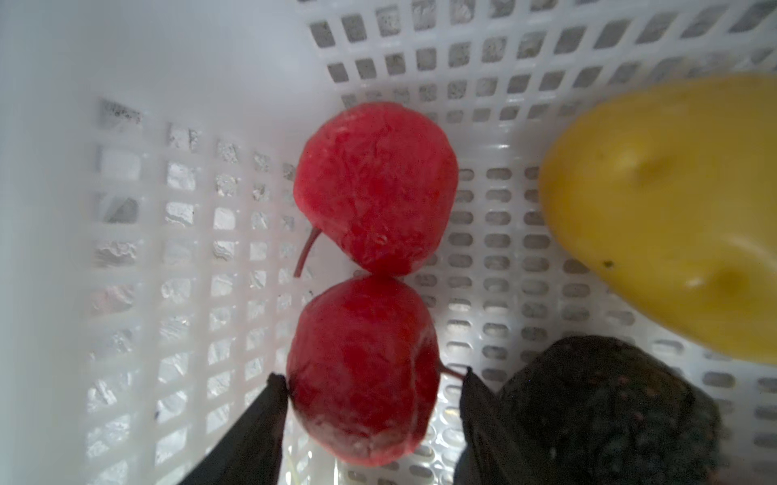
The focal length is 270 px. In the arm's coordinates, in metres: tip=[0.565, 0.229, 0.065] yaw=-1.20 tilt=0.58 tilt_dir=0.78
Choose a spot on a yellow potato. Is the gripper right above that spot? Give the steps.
Yellow potato: at (664, 218)
Going straight down, the gripper lands at: (371, 389)
Gap right in the picture ~ 0.082 m
Gap up in the picture ~ 0.052 m
Picture right, in the arm's axes = (cos(yaw), sin(yaw)) = (cos(-1.20), sin(-1.20)) = (0.362, -0.932)
Picture up, in the arm's axes = (-sin(yaw), cos(yaw)) = (0.932, 0.362)
Move = gap right * picture right + gap up * picture up = 0.082 * (0.362, -0.932) + 0.052 * (0.932, 0.362) = (0.078, -0.058) m
Target = tip + move = (0.565, 0.229) + (0.078, -0.058) = (0.643, 0.171) m
Length of the move = sqrt(0.078**2 + (-0.058)**2) = 0.097 m
Lined up (within 0.02 m)? 0.097 >= 0.02, so no
